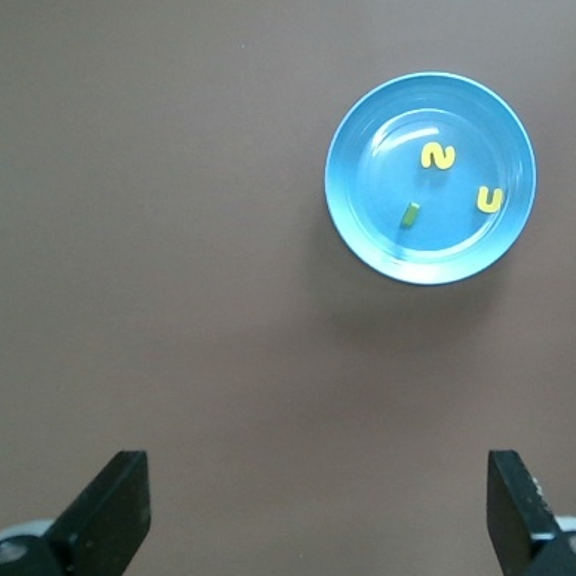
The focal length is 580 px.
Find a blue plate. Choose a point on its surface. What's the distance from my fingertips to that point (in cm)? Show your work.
Where the fingertips would meet: pixel (320, 463), depth ≈ 16.4 cm
Blue plate: pixel (429, 165), depth ≈ 55.2 cm
Forward = object depth − fingertip depth = 55.2 − 16.4 = 38.8 cm
Right of the fingertips ≈ 8.0 cm
Down from the fingertips ≈ -13.9 cm
Total distance = √(forward² + right² + down²) = √(38.8² + 8.0² + (-13.9)²) = 42.0 cm
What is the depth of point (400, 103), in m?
0.542
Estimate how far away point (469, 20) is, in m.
0.547
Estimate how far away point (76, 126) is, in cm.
55.6
